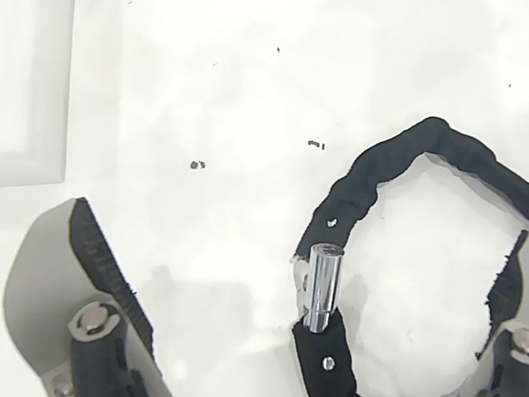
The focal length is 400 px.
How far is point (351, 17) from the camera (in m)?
0.304
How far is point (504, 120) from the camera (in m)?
0.303
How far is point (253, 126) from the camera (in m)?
0.271
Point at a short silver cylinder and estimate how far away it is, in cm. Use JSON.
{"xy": [326, 256], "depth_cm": 21.8}
